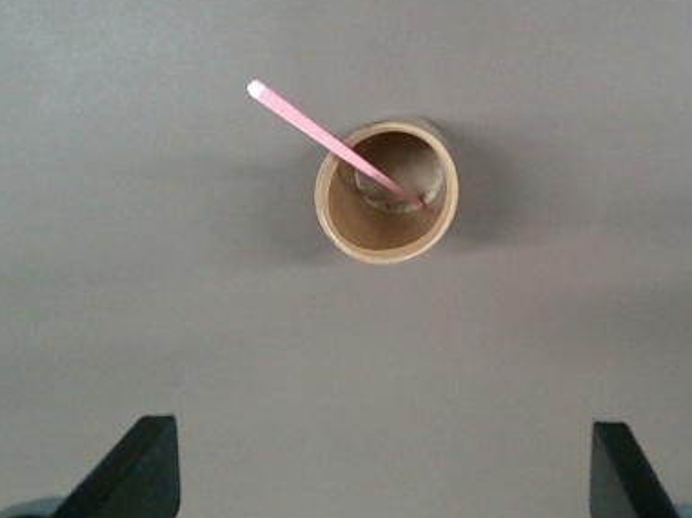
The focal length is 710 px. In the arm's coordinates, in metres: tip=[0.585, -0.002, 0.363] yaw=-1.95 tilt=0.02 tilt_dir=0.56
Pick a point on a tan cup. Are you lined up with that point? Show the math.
Tan cup: at (373, 226)
Going straight down, the gripper lands at: (422, 240)
Error right in the image ≈ -0.034 m
Error up in the image ≈ -0.001 m
Image right, in the arm's axes = (cos(yaw), sin(yaw)) = (cos(-1.95), sin(-1.95)) = (-0.370, -0.929)
Image up, in the arm's axes = (-sin(yaw), cos(yaw)) = (0.929, -0.370)
Move = error right * image right + error up * image up = -0.034 * (-0.370, -0.929) + (-0.001) * (0.929, -0.370) = (0.012, 0.032) m
Goal = tip + move = (0.585, -0.002) + (0.012, 0.032) = (0.597, 0.030) m
Distance to move = sqrt(0.012^2 + 0.032^2) = 0.034 m
Lined up (within 0.02 m)? 0.034 >= 0.02, so no
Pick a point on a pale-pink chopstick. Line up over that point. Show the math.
Pale-pink chopstick: at (356, 159)
Going straight down, the gripper lands at: (422, 240)
Error right in the image ≈ -0.037 m
Error up in the image ≈ 0.048 m
Image right, in the arm's axes = (cos(yaw), sin(yaw)) = (cos(-1.95), sin(-1.95)) = (-0.370, -0.929)
Image up, in the arm's axes = (-sin(yaw), cos(yaw)) = (0.929, -0.370)
Move = error right * image right + error up * image up = -0.037 * (-0.370, -0.929) + 0.048 * (0.929, -0.370) = (0.058, 0.017) m
Goal = tip + move = (0.585, -0.002) + (0.058, 0.017) = (0.643, 0.015) m
Distance to move = sqrt(0.058^2 + 0.017^2) = 0.060 m
Lined up already (within 0.02 m)? 0.060 >= 0.02, so no
